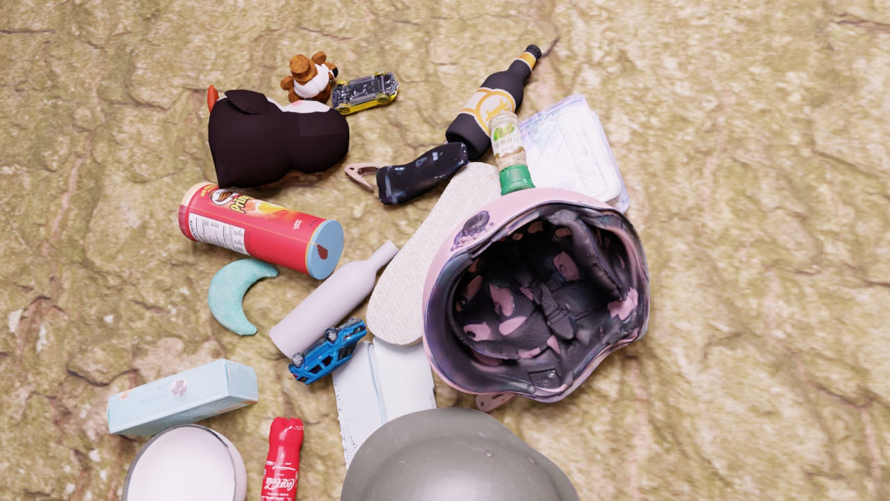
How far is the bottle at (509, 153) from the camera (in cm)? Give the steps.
Opposite edges: (499, 113), (518, 190)
True size across the view ≈ 9.9 cm
Size in the image = √((518 − 499)² + (190 − 113)²) = 79 px
Focal length ≈ 640 px
Distance = focal length × true size ÷ size in the image = 640 × 9.9 ÷ 79 = 80.2 cm
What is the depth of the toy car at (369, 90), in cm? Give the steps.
Opposite edges: (331, 100), (398, 84)
True size across the view ≈ 10.1 cm
Size in the image = √((398 − 331)² + (100 − 84)²) = 69 px
Distance = focal length × true size ÷ size in the image = 640 × 10.1 ÷ 69 = 93.7 cm
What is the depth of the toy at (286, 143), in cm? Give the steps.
Opposite edges: (208, 137), (349, 137)
True size across the view ≈ 19.6 cm
Size in the image = 349 − 208 = 141 px
Distance = focal length × true size ÷ size in the image = 640 × 19.6 ÷ 141 = 89.0 cm
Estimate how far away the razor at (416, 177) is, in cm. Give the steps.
Opposite edges: (378, 190), (467, 157)
True size across the view ≈ 12.7 cm
Size in the image = √((467 − 378)² + (190 − 157)²) = 95 px
Distance = focal length × true size ÷ size in the image = 640 × 12.7 ÷ 95 = 85.6 cm
